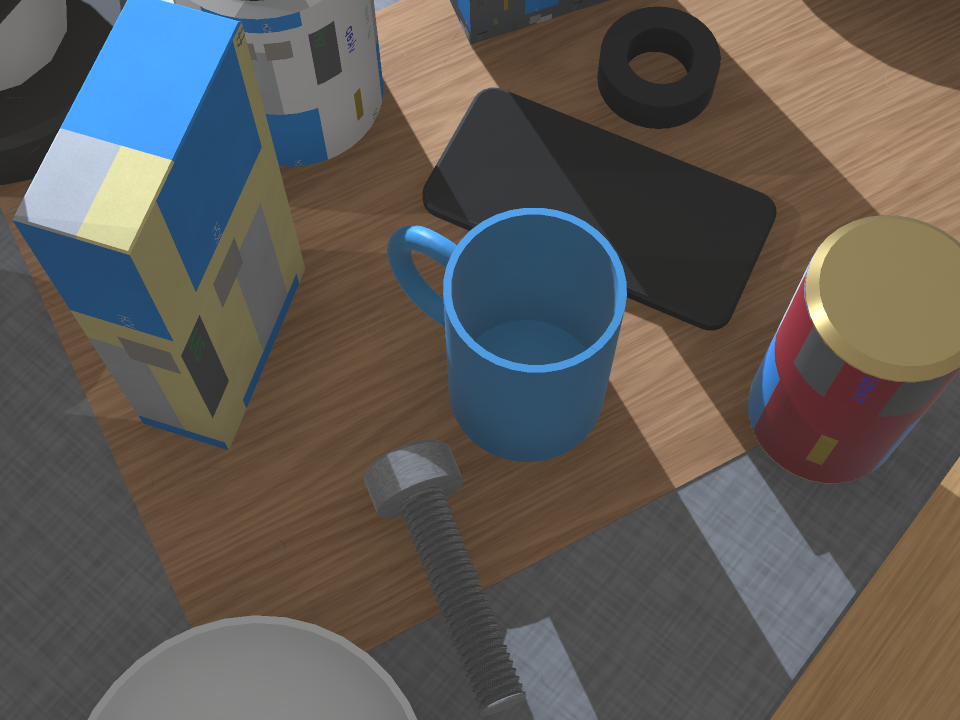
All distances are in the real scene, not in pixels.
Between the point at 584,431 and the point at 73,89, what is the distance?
0.915 feet

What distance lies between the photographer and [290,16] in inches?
21.21

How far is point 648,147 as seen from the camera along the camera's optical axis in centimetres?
64.1

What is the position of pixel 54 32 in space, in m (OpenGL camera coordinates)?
(-0.194, 0.149, -0.622)

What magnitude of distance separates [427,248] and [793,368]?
148 mm

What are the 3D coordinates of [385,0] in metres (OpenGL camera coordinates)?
(-0.047, 0.180, -0.684)

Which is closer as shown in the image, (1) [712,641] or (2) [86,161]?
(2) [86,161]

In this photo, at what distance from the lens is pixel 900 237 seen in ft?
1.61

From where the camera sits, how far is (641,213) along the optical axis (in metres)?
0.62

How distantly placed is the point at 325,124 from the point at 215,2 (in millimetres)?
91

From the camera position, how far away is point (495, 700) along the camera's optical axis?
52.3cm

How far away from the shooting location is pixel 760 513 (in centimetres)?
57.8

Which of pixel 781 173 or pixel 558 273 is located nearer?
pixel 558 273

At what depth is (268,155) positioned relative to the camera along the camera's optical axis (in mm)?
524

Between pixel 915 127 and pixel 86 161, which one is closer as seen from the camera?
pixel 86 161

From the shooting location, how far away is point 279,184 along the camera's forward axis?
0.55m

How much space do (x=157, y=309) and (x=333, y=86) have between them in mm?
175
